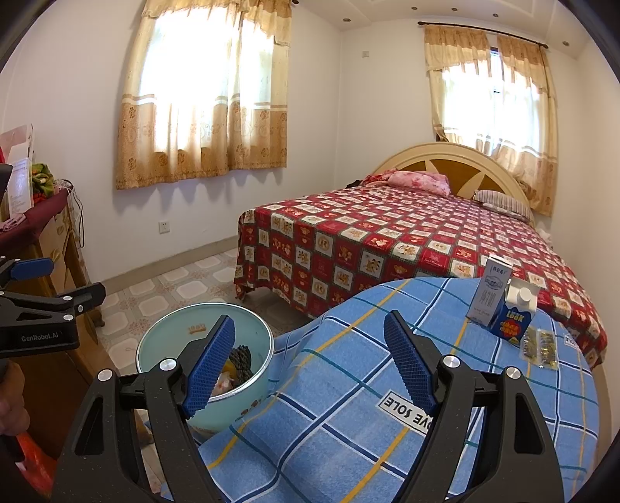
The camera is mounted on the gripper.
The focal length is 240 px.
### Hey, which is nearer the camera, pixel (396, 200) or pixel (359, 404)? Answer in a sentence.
Pixel (359, 404) is the nearer one.

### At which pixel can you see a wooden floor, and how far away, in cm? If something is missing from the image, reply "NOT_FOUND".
NOT_FOUND

